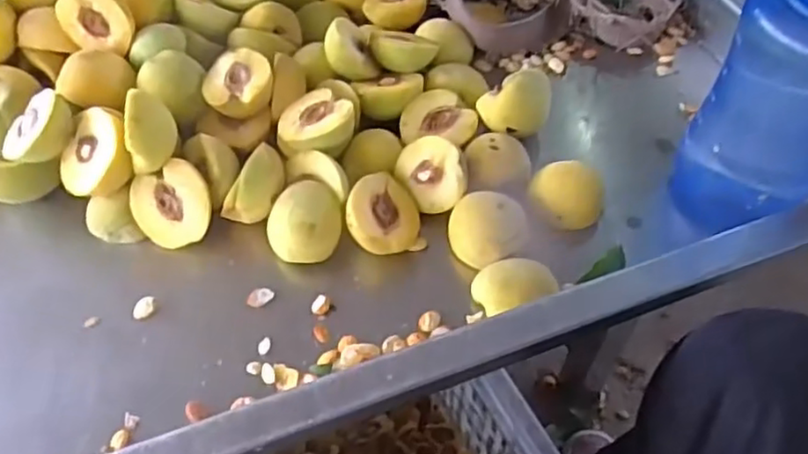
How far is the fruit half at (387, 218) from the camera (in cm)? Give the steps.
Endpoints: (382, 172), (382, 255)
Real size ≈ 6.1 cm
Size in pixels = 255 - 172 = 83 px
Focal length ≈ 680 px
Depth = focal length * real size / size in pixels = 680 * 6.1 / 83 = 50.0 cm
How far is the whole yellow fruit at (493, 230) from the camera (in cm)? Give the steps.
Endpoints: (447, 230), (528, 230)
Real size ≈ 5.9 cm
Size in pixels = 528 - 447 = 81 px
Depth = focal length * real size / size in pixels = 680 * 5.9 / 81 = 49.5 cm
